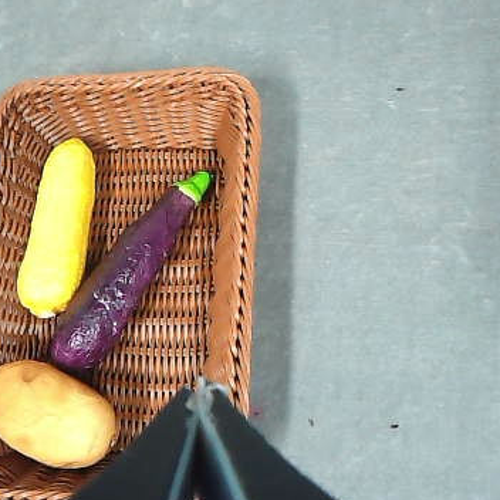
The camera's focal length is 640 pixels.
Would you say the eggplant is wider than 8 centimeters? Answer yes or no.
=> no
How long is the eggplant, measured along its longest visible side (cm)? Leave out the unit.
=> 14.9
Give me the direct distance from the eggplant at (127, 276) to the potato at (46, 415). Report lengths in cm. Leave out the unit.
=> 10.0
